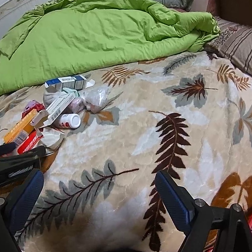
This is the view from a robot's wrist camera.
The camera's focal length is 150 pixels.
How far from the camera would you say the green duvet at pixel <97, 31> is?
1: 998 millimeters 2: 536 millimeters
2
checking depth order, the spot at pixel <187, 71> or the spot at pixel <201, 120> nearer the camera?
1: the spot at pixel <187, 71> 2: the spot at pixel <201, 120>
2
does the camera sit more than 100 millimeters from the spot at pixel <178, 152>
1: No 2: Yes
2
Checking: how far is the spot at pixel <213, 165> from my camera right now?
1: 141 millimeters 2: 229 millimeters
2
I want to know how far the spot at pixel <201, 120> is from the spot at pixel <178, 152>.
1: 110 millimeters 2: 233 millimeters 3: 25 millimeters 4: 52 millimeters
1
